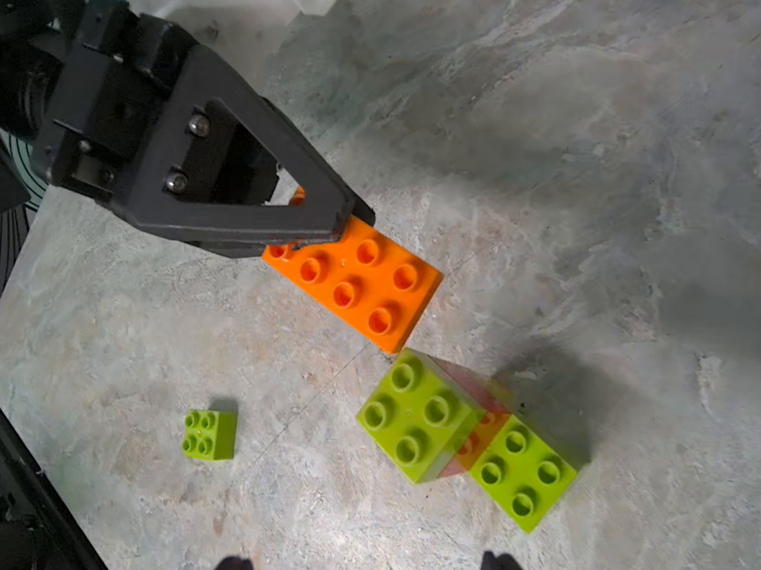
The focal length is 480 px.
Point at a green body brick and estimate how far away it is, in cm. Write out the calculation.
Location: (524, 475)
Endpoints: (496, 502), (546, 445)
Apparent size = sqrt((546 - 496)**2 + (502 - 445)**2) = 76 px
Actual size ~ 3.1 cm
Depth = focal length * actual size / apparent size = 480 * 3.1 / 76 = 19.6 cm
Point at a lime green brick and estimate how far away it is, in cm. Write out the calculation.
Location: (421, 416)
Endpoints: (384, 451), (451, 379)
Apparent size = sqrt((451 - 384)**2 + (451 - 379)**2) = 98 px
Actual size ~ 3.4 cm
Depth = focal length * actual size / apparent size = 480 * 3.4 / 98 = 16.7 cm
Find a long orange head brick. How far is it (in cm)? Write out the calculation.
Location: (364, 277)
Endpoints: (327, 308), (377, 231)
Apparent size = sqrt((377 - 327)**2 + (308 - 231)**2) = 92 px
Actual size ~ 2.9 cm
Depth = focal length * actual size / apparent size = 480 * 2.9 / 92 = 15.1 cm
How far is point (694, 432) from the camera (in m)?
0.215
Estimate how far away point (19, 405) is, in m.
0.492
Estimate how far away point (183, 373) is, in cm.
38.0
